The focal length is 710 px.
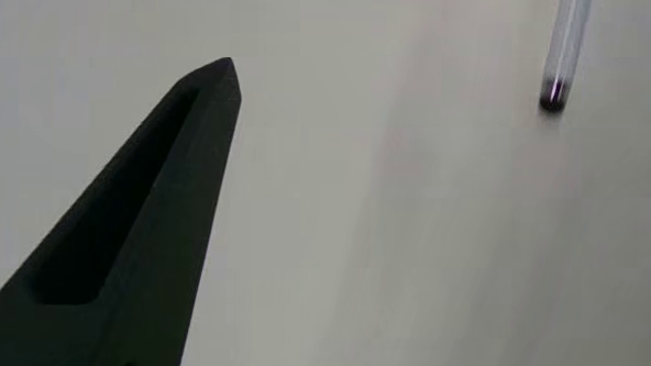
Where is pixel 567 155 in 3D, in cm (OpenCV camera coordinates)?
(7.9, -0.9, 22.3)

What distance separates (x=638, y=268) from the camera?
0.716 feet

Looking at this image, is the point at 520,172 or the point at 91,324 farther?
the point at 520,172

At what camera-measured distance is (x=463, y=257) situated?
0.771 ft

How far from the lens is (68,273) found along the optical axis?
0.285 ft

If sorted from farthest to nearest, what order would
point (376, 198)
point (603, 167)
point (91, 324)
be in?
point (376, 198) → point (603, 167) → point (91, 324)

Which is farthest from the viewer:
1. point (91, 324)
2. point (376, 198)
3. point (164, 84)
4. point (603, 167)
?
point (164, 84)

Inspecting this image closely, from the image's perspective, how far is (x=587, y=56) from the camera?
0.722 ft

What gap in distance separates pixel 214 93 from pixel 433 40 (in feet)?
0.45

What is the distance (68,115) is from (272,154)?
0.08 meters

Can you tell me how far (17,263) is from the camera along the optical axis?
0.28 m

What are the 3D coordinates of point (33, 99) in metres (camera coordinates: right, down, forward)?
(-0.105, -0.032, 0.281)

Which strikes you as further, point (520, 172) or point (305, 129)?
point (305, 129)

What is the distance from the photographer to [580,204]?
0.731 ft

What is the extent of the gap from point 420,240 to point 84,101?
0.13 m

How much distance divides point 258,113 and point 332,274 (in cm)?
6.1

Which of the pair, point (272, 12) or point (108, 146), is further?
point (108, 146)

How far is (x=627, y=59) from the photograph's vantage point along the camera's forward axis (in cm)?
21.6

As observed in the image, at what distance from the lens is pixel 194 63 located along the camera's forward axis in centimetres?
26.1

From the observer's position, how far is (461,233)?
23.5 cm

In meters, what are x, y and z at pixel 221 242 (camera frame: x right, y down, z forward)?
(-0.034, 0.020, 0.260)

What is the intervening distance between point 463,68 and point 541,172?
0.04 m

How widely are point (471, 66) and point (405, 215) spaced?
0.06m
